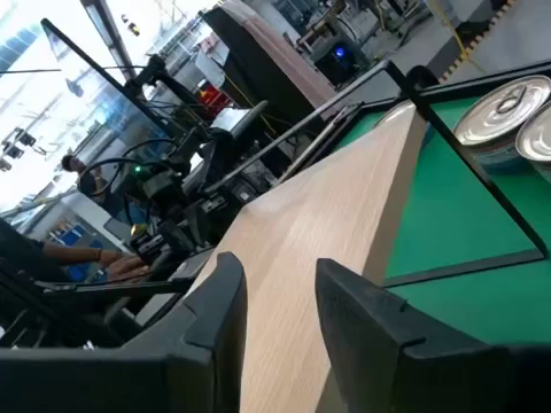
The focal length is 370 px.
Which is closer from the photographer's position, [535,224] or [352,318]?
[352,318]

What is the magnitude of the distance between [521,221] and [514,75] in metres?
0.27

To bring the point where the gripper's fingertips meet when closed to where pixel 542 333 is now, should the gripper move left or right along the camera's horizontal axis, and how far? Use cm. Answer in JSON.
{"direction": "right", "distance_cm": 15.5}

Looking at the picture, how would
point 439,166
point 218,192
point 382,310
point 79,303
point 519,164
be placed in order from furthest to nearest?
point 79,303
point 218,192
point 439,166
point 519,164
point 382,310

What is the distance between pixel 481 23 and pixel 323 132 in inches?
114.67

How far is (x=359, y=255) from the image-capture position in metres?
0.16

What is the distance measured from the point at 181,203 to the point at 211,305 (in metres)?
0.56

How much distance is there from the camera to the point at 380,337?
6.5 centimetres

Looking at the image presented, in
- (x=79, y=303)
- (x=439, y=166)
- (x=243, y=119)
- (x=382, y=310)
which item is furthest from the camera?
(x=243, y=119)

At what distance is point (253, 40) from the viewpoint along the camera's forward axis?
381.3cm

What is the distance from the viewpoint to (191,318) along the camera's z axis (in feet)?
0.22

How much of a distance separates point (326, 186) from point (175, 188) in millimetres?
403

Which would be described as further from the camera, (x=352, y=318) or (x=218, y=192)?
(x=218, y=192)

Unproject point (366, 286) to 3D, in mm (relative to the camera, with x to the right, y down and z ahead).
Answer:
(20, 18, 86)

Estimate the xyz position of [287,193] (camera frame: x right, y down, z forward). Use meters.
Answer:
(0.009, -0.010, 0.294)

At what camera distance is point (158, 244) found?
1.999 ft

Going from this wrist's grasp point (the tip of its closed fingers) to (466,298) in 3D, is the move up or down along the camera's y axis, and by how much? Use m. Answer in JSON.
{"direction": "down", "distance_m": 0.050}

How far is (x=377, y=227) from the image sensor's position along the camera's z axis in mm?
169

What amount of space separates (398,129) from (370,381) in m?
0.18

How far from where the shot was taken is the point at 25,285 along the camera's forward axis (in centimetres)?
67.0

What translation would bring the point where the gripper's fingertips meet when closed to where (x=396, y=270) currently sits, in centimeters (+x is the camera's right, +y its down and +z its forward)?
(11.4, 4.2, 25.9)

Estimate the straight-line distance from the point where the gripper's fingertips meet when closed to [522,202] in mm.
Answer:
283

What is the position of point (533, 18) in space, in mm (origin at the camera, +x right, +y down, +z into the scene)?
(1605, -1176, 2458)

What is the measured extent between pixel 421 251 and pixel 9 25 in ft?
12.86

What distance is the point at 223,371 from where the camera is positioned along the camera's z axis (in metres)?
0.07

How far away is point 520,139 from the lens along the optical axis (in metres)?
0.30

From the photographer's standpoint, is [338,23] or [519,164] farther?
[338,23]
